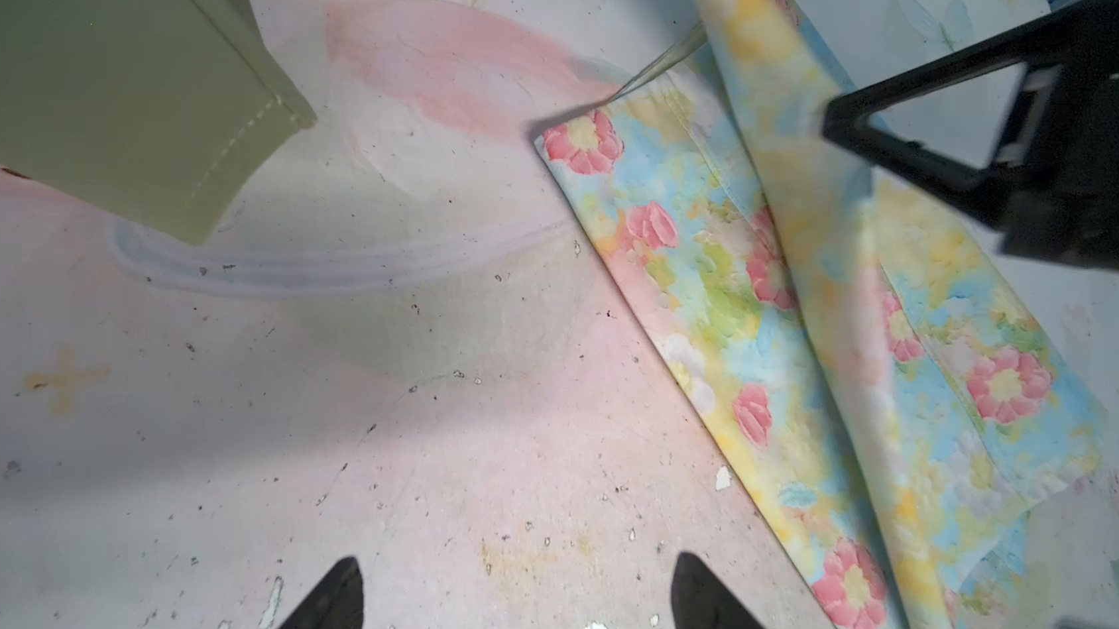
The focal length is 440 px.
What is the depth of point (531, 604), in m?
0.194
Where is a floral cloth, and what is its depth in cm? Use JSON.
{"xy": [873, 483], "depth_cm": 24.3}
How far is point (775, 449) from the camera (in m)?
0.247
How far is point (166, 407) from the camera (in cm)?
16.6
